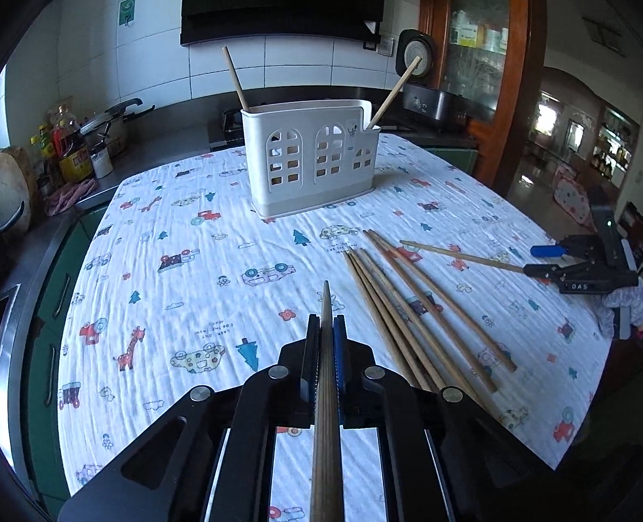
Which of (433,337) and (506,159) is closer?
(433,337)

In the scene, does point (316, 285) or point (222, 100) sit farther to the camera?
point (222, 100)

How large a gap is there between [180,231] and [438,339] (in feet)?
1.119

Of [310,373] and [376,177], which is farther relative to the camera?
[376,177]

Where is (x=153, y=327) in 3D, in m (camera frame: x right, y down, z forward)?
(-0.165, 0.065, 0.203)

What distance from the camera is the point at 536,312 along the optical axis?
8.76 inches

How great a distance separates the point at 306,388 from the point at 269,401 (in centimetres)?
1.2

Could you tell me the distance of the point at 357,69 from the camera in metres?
1.000

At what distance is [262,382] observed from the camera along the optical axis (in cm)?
7.1

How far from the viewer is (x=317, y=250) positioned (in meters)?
0.292

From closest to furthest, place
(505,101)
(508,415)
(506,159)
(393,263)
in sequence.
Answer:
(508,415), (393,263), (505,101), (506,159)

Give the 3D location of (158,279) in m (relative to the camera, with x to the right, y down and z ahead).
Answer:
(-0.187, 0.022, 0.248)

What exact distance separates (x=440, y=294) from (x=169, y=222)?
375 mm

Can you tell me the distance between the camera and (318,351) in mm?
93

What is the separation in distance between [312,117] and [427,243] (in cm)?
21.1

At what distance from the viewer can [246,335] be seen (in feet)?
0.681

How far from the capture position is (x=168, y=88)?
0.725 m

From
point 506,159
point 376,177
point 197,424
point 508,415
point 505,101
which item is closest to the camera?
point 197,424

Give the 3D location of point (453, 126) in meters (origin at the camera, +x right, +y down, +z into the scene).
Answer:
(0.599, -0.614, 0.918)

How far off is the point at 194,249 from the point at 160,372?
161 millimetres

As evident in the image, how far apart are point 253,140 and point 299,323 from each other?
0.682 ft

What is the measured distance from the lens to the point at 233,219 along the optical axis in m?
0.333

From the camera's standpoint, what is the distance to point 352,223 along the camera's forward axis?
0.332m
